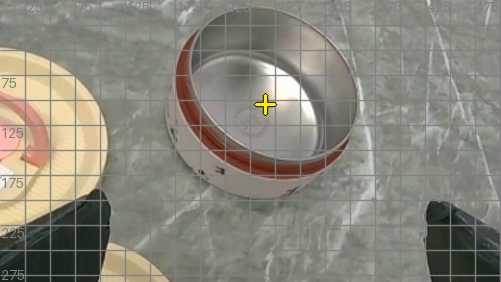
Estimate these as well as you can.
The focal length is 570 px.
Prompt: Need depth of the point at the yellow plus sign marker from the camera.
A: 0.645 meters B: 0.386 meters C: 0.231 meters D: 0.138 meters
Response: B

